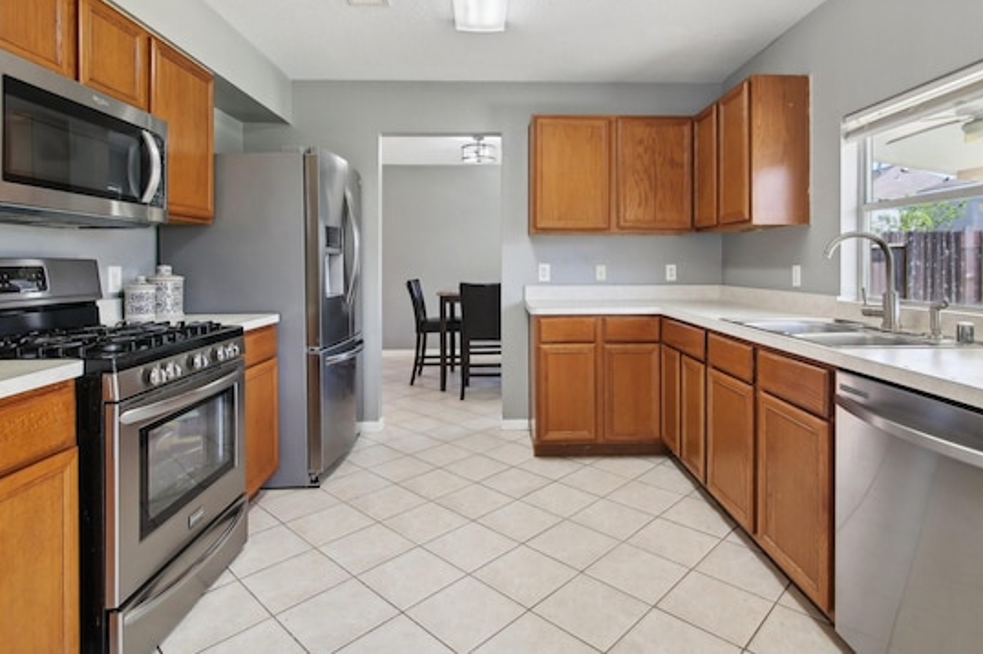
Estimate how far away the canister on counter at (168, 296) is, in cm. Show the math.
Edge pixels: (166, 264), (166, 321)
True size ≈ 26.8 cm
Size in pixels = 321 - 264 = 57 px
Focal length ≈ 500 px
Distance = focal length * true size / size in pixels = 500 * 26.8 / 57 = 235.1 cm
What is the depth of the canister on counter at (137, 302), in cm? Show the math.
Edge pixels: (140, 275), (140, 322)
True size ≈ 21.2 cm
Size in pixels = 322 - 275 = 47 px
Distance = focal length * true size / size in pixels = 500 * 21.2 / 47 = 225.5 cm
